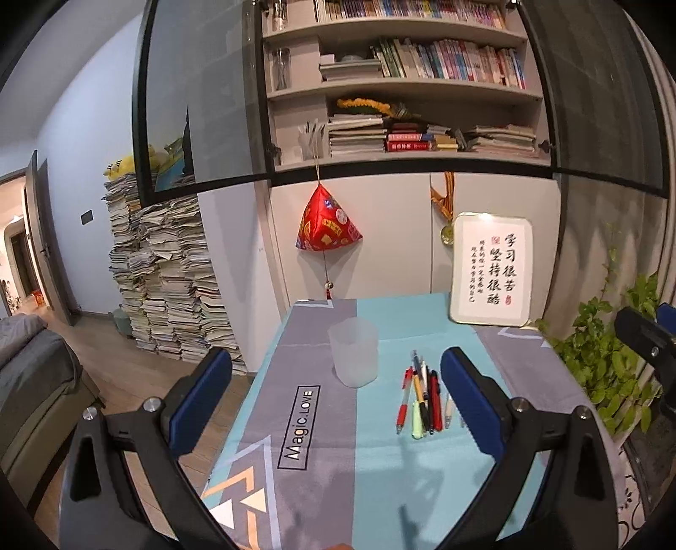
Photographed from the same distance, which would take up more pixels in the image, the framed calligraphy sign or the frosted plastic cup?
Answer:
The framed calligraphy sign
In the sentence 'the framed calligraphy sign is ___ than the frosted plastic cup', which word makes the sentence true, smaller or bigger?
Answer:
Bigger
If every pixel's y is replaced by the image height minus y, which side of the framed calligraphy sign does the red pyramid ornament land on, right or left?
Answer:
Left
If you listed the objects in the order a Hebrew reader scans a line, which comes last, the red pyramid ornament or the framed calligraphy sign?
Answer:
The red pyramid ornament
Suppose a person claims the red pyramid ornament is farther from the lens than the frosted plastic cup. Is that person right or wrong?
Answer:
Right
